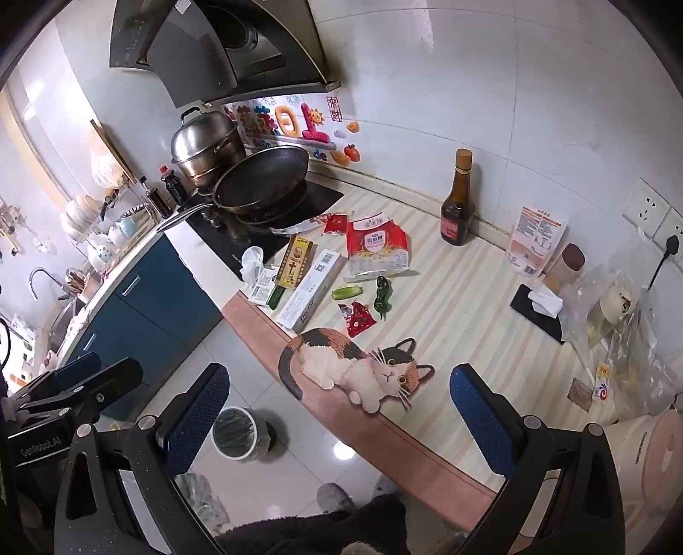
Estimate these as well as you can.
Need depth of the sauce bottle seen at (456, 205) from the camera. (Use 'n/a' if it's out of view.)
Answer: 0.521m.
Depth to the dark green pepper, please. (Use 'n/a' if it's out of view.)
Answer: That's 0.564m.
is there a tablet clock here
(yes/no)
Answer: No
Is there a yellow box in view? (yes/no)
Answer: Yes
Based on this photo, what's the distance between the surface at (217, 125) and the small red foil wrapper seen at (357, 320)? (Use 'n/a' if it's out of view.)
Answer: Close to 0.864m.
